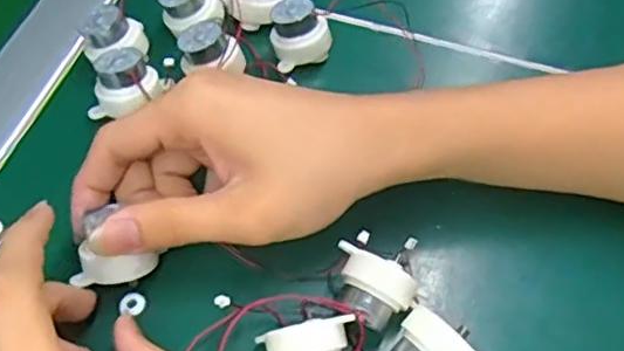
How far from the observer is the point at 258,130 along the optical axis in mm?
271

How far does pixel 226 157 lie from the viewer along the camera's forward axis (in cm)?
27.5

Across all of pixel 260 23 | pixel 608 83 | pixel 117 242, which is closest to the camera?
pixel 117 242

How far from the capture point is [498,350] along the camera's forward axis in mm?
291

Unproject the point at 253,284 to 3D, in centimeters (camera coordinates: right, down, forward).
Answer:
(-2.7, 5.0, 30.6)

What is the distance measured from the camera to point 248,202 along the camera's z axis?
272 millimetres

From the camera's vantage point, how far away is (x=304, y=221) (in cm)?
28.1

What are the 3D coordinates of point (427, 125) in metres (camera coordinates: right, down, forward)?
(0.049, -0.021, 0.281)

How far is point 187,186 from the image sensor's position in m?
0.312

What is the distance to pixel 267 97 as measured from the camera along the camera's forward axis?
0.277m

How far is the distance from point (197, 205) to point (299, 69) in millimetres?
122

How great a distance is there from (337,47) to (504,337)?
181 mm

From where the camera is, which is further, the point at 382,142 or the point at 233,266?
the point at 233,266

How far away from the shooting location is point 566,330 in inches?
11.56

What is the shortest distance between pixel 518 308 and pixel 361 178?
3.68 inches

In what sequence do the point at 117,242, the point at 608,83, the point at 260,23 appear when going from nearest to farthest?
the point at 117,242 → the point at 608,83 → the point at 260,23

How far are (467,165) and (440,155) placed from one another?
0.064 ft

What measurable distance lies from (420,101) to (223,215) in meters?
0.097

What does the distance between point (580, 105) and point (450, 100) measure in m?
0.059

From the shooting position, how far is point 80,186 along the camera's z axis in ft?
0.941

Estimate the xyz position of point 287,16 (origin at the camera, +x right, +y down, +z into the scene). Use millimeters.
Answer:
(-13, -83, 354)

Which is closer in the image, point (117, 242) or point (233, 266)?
point (117, 242)
